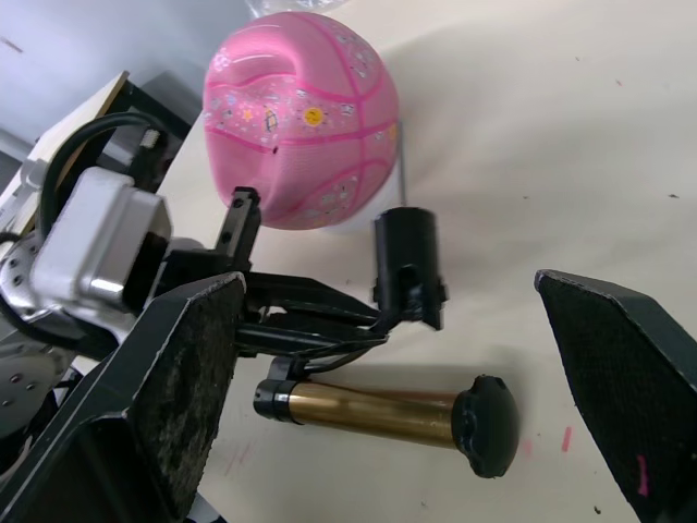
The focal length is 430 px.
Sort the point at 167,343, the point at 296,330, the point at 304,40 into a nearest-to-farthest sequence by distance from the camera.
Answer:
the point at 167,343
the point at 296,330
the point at 304,40

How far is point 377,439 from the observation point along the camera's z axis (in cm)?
25.7

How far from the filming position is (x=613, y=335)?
0.07 m

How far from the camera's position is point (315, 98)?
0.26 m

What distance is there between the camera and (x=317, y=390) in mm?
270

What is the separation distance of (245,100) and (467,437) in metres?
0.29

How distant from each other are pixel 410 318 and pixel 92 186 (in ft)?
0.39

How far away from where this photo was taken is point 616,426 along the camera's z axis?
0.07 meters

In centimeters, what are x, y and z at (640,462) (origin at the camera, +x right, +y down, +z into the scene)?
(4.7, 3.2, 6.7)

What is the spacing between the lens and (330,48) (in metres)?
0.26

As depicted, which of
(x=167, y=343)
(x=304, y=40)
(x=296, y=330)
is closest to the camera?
(x=167, y=343)

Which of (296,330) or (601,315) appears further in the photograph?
(296,330)

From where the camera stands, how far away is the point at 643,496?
67 mm

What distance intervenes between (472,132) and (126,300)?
0.27 meters

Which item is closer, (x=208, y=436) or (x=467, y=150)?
(x=208, y=436)

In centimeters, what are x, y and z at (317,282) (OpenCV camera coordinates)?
(-1.4, 1.1, 19.1)

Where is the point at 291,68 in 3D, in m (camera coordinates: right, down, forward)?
(-0.037, -0.123, 0.277)

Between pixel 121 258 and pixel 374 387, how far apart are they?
0.18 metres

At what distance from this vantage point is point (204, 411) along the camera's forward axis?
7.4 cm

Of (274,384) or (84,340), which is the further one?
(274,384)

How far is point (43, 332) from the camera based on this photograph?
201mm

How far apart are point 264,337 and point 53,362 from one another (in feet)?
0.46

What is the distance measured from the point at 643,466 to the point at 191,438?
0.07 metres
